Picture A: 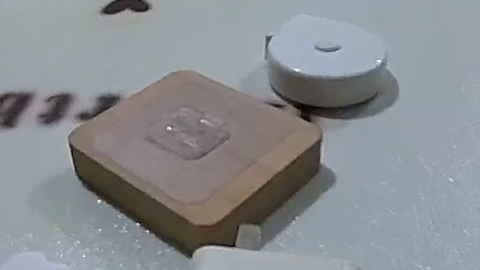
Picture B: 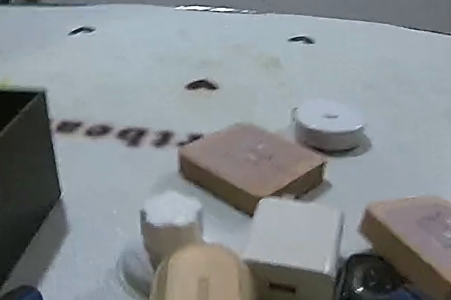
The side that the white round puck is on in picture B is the right.
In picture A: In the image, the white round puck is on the right.
